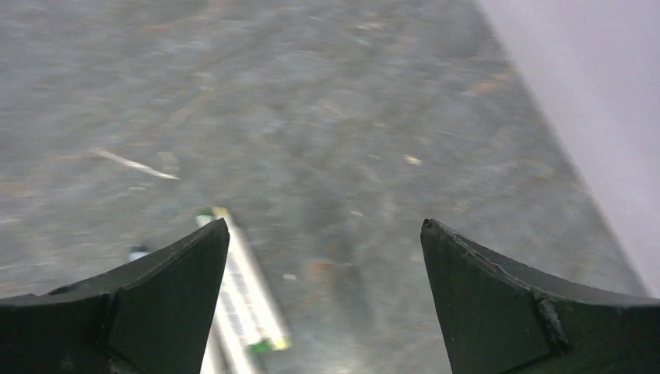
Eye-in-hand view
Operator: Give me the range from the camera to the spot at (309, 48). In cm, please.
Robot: 32.1
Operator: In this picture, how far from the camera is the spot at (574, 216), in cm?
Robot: 29.5
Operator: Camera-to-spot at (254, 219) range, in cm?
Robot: 26.3
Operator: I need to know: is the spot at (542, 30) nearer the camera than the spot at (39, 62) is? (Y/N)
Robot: N
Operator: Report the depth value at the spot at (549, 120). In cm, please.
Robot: 35.7
